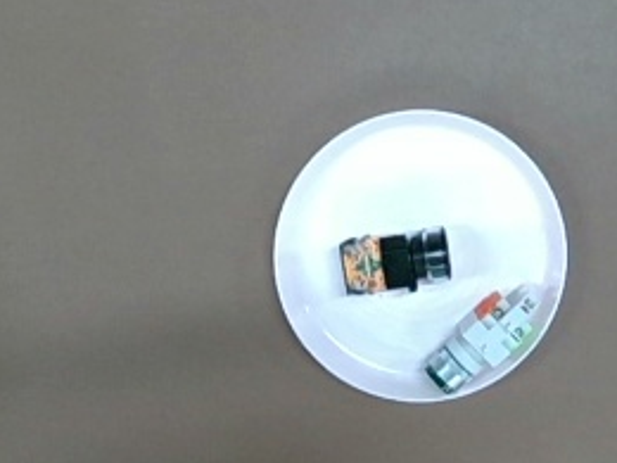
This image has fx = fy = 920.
<question>If the robot picked up the small white plate seen at (404, 169), which way would it have to carry it in the image to reach the orange switch, down or up?</question>
<answer>down</answer>
<question>Compared with 0.09m, is the small white plate seen at (404, 169) narrower? Write 1 for yes and 0 for no.</question>
<answer>0</answer>
<question>Tell me: right or left, which way does the small white plate seen at (404, 169) have to move to be centred across the width of the photo?</question>
<answer>left</answer>
